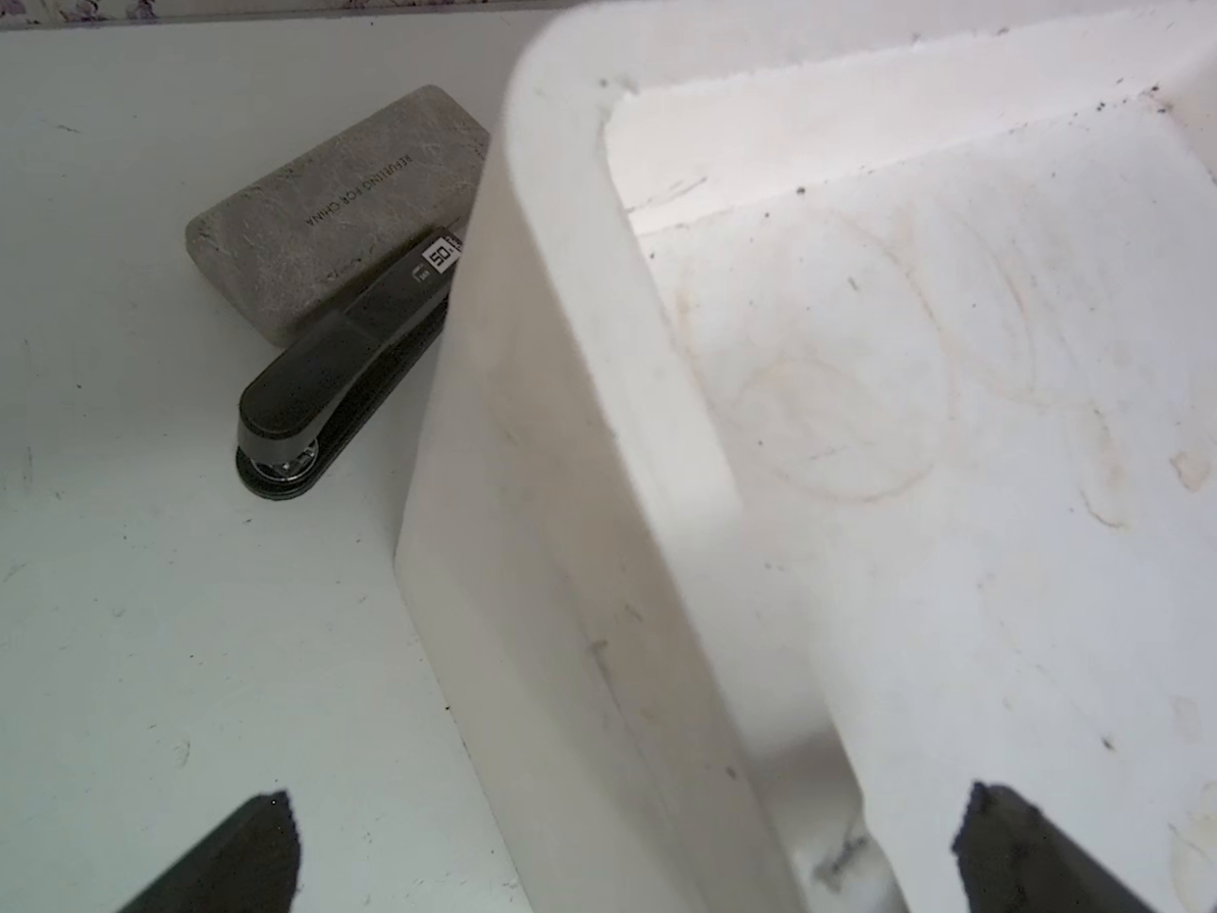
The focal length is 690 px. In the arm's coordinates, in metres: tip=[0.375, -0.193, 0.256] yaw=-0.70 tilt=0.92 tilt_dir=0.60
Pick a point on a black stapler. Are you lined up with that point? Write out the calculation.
Black stapler: pixel (346, 364)
Where the gripper would land if lowered straight down: (454, 779)
Gap right in the image: about -0.066 m
Gap up in the image: about 0.156 m
Image right, in the arm's axes = (cos(yaw), sin(yaw)) = (cos(-0.70), sin(-0.70)) = (0.765, -0.644)
Image up, in the arm's axes = (-sin(yaw), cos(yaw)) = (0.644, 0.765)
Move = gap right * image right + gap up * image up = -0.066 * (0.765, -0.644) + 0.156 * (0.644, 0.765) = (0.050, 0.162) m
Target = tip + move = (0.375, -0.193) + (0.050, 0.162) = (0.425, -0.031) m
Distance to move = sqrt(0.050^2 + 0.162^2) = 0.170 m
Lined up (within 0.02 m)? 0.170 >= 0.02, so no
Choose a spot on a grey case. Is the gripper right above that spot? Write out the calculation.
Grey case: pixel (335, 211)
Where the gripper would land if lowered straight down: (454, 779)
Gap right in the image: about -0.085 m
Gap up in the image: about 0.242 m
Image right, in the arm's axes = (cos(yaw), sin(yaw)) = (cos(-0.70), sin(-0.70)) = (0.765, -0.644)
Image up, in the arm's axes = (-sin(yaw), cos(yaw)) = (0.644, 0.765)
Move = gap right * image right + gap up * image up = -0.085 * (0.765, -0.644) + 0.242 * (0.644, 0.765) = (0.091, 0.240) m
Target = tip + move = (0.375, -0.193) + (0.091, 0.240) = (0.466, 0.047) m
Distance to move = sqrt(0.091^2 + 0.240^2) = 0.257 m
Lined up (within 0.02 m)? 0.257 >= 0.02, so no
